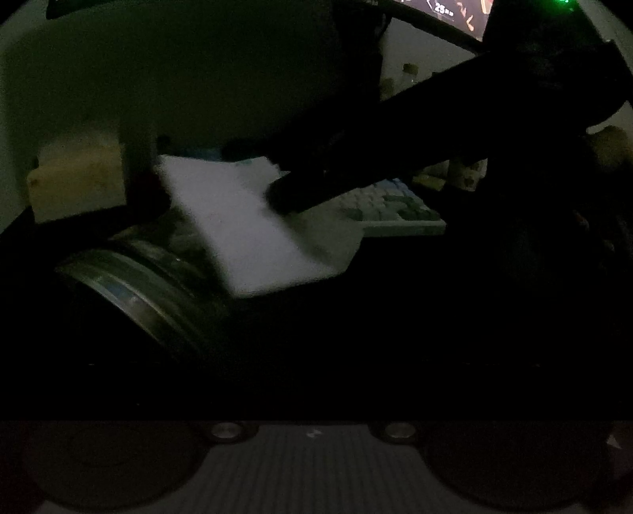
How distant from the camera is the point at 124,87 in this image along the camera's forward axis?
0.782ft

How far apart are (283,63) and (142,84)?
17.1 centimetres

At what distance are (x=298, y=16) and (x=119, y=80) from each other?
0.742ft

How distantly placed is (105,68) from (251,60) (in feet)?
0.57

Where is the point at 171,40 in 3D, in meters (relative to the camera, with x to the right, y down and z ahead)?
(-0.158, -0.253, 0.232)

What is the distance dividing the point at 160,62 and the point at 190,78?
0.143 ft

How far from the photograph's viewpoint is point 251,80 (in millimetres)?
301

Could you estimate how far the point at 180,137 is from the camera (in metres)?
0.30

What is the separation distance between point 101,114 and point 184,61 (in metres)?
0.11

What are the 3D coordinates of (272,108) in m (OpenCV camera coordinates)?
(-0.051, -0.197, 0.332)

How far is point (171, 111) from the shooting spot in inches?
11.10

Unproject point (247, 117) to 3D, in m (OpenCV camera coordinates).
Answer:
(-0.080, -0.183, 0.326)

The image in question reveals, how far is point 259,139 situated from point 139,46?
0.20 metres

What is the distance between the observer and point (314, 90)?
0.34m

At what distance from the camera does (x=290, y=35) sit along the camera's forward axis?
0.28 metres

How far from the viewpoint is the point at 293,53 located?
299 mm

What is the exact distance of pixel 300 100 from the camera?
33.9cm

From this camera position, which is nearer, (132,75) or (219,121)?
(132,75)

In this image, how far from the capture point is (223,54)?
269 millimetres
